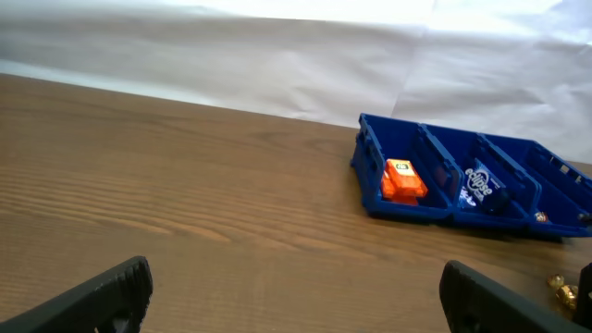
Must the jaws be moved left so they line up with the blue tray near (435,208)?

nope

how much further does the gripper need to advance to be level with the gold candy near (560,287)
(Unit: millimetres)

Looks like 182 mm.

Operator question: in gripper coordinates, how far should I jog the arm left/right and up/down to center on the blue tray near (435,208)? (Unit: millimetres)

Move the gripper 163 mm right and 135 mm down.

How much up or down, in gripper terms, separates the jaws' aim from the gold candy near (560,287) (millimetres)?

You need 190 mm down.

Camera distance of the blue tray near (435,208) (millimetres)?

Around 367 mm.

